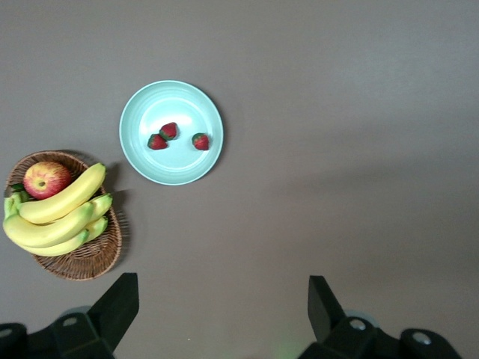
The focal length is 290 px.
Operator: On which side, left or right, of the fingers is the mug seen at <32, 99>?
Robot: no mug visible
